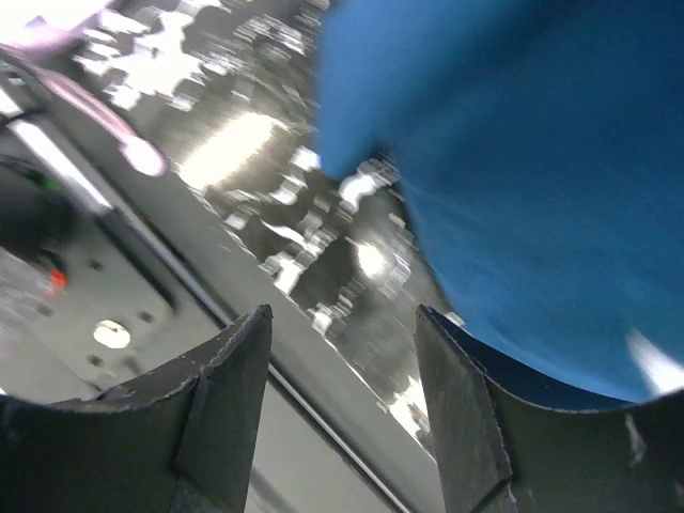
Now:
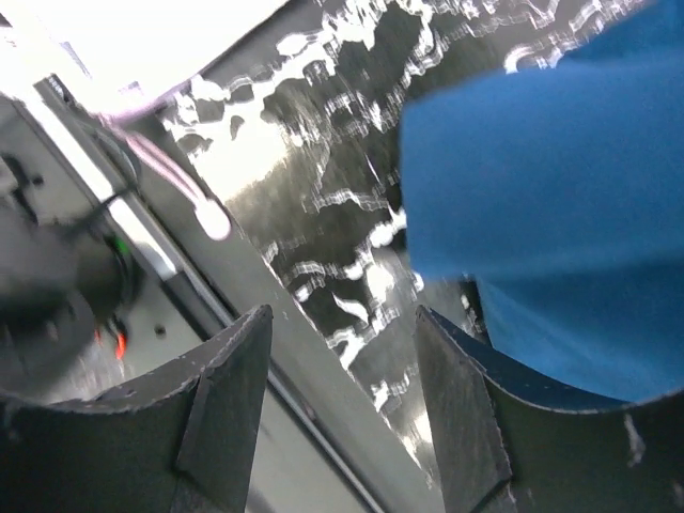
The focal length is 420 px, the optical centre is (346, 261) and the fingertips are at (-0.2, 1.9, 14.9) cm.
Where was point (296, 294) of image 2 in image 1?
[230, 225]
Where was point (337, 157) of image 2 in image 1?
[261, 84]
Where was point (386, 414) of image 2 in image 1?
[332, 338]
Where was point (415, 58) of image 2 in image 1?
out of view
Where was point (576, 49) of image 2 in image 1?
out of view
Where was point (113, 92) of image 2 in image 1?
[20, 25]
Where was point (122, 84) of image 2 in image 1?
[27, 20]
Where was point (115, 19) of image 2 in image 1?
out of view
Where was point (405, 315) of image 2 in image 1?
[342, 239]
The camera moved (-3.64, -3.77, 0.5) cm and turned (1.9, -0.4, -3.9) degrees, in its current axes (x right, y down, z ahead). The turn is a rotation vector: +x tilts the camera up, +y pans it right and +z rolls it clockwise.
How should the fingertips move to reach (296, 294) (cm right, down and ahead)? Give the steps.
In image 1: (230, 225)
Lens distortion: small
Corrected for the turn = (230, 225) rotated by (-1.9, 0.4, 3.9) degrees = (236, 231)
Disparity in y = 231 − 294 = -63 px
Pixels from centre = 231 − 261 = -30 px
Depth = (focal length × move down − pixels from centre × move ahead) / disparity = (420 × (-3.77) − (-30) × 0.5) / (-63) = (-1583.4 − (-15)) / (-63) = -1568.4 / (-63) = 24.9 cm
Right of the camera = (x − centre x) × depth / focal length = (296 − 346) × 24.9 / 420 = -3.0 cm
Down from the camera = (y − centre y) × depth / focal length = (294 − 261) × 24.9 / 420 = 2.0 cm
Offset = (right, down, depth) − fingertips = (-3.0, 2.0, 24.9) − (-0.2, 1.9, 14.9) = (-2.8, 0.1, 10.0) cm
Between the fingers? no
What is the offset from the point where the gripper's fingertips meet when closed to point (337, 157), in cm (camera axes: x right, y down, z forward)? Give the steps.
In image 1: (261, 84)
Lens distortion: small
Corrected for the turn = (261, 84) rotated by (-1.9, 0.4, 3.9) degrees = (277, 95)
Disparity in y = 95 − 157 = -62 px
Pixels from centre = 95 − 261 = -166 px
Depth = (focal length × move down − pixels from centre × move ahead) / disparity = (420 × (-3.77) − (-166) × 0.5) / (-62) = (-1583.4 − (-83)) / (-62) = -1500.4 / (-62) = 24.2 cm
Right of the camera = (x − centre x) × depth / focal length = (337 − 346) × 24.2 / 420 = -0.5 cm
Down from the camera = (y − centre y) × depth / focal length = (157 − 261) × 24.2 / 420 = -6.0 cm
Offset = (right, down, depth) − fingertips = (-0.5, -6.0, 24.2) − (-0.2, 1.9, 14.9) = (-0.3, -7.9, 9.3) cm
Between the fingers? no
